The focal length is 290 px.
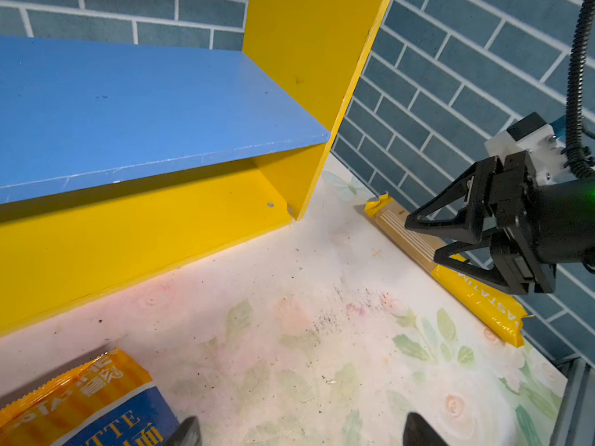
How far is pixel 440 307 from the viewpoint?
1.437ft

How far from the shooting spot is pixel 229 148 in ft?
0.945

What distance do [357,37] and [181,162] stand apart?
0.213m

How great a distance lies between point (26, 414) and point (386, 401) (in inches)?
12.57

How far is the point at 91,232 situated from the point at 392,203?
0.452m

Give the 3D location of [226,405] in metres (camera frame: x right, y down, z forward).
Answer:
(-0.067, 0.162, 0.265)

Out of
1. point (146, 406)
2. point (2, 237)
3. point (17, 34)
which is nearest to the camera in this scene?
point (146, 406)

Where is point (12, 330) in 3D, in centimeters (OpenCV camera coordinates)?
(-25.1, 8.8, 25.4)

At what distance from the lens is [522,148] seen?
25.7 cm

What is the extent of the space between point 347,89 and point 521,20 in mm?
291

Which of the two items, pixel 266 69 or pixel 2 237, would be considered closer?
pixel 2 237

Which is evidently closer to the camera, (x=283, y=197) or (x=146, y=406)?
(x=146, y=406)

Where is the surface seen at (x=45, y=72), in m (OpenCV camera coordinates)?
(-0.222, -0.122, 0.278)

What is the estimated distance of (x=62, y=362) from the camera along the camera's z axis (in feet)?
0.823

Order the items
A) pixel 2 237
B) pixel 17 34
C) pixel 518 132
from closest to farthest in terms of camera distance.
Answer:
pixel 518 132
pixel 2 237
pixel 17 34

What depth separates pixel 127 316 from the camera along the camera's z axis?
29.4cm

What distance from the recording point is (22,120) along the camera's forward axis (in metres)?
0.231

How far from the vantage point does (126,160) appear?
236mm

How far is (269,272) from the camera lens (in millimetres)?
384

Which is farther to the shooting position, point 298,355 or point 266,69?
point 266,69

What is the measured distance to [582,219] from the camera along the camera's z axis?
0.604ft

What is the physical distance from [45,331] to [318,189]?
415 mm

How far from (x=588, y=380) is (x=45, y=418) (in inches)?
26.83
